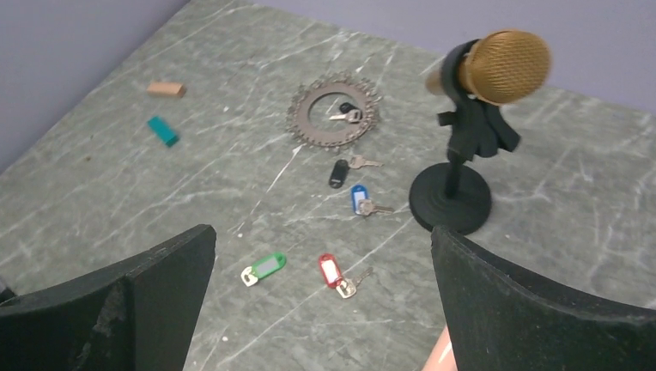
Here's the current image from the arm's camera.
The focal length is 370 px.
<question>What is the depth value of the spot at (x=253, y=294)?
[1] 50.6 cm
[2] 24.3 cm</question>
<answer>1</answer>
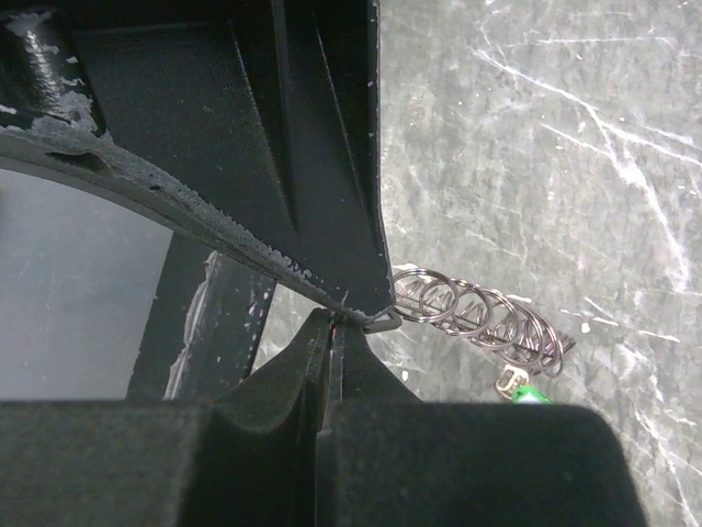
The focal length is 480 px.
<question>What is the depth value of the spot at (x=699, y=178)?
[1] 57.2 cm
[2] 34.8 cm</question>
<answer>2</answer>
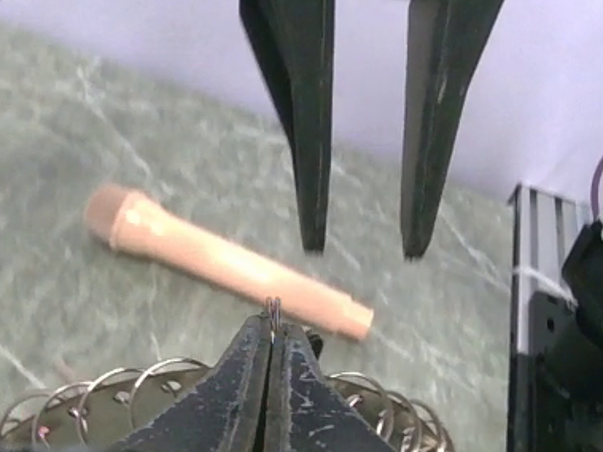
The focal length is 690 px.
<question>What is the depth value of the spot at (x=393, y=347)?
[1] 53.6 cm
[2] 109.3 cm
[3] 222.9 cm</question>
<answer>1</answer>
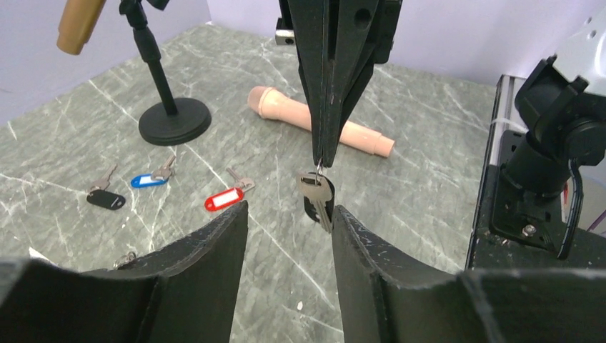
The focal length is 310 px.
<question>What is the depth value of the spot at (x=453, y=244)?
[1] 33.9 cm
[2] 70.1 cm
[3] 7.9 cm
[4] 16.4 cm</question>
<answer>1</answer>
